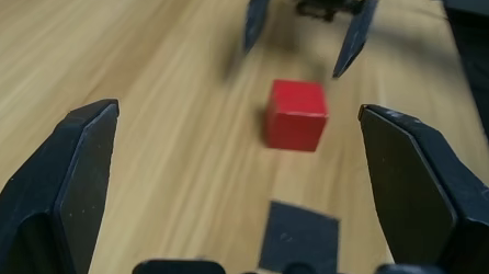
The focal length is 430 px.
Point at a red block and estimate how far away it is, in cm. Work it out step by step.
Position in the image: (296, 109)
Endpoints: (293, 150), (300, 82)
Size in pixels = √((300 − 293)² + (150 − 82)²) = 68 px
Real size ≈ 5.4 cm
Distance = focal length × real size / size in pixels = 430 × 5.4 / 68 = 34.1 cm
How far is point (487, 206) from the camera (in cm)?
7.8
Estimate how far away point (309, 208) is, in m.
0.31
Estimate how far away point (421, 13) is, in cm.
56.2
